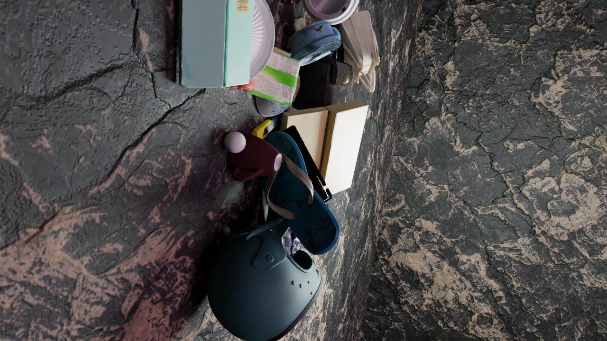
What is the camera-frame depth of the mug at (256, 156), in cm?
85.4
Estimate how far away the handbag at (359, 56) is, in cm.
122.2
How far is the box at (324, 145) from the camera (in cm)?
110.3
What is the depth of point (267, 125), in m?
0.966
